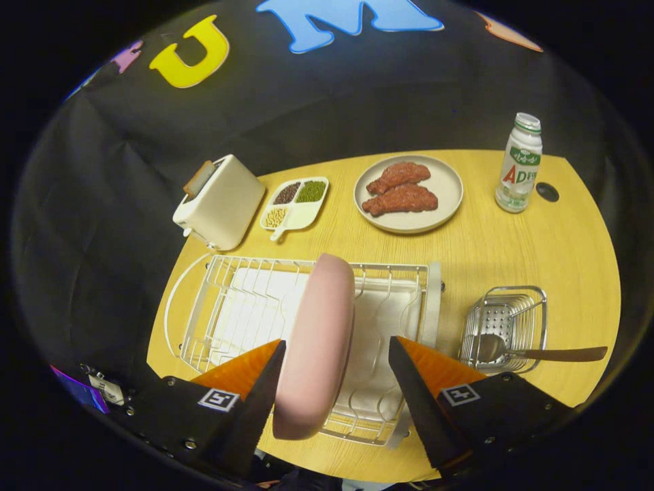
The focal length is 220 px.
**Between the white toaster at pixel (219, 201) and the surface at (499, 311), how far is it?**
The segment joining the surface at (499, 311) and the white toaster at pixel (219, 201) has a length of 54.8 cm.

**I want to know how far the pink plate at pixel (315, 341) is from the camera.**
The camera sees the pink plate at pixel (315, 341) at a depth of 10.4 cm.

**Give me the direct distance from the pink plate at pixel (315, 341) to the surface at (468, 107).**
Measured point to point, the pink plate at pixel (315, 341) and the surface at (468, 107) are 56.4 cm apart.

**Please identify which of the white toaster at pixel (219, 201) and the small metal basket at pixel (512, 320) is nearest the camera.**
For the white toaster at pixel (219, 201) versus the small metal basket at pixel (512, 320), closer to the camera is the small metal basket.

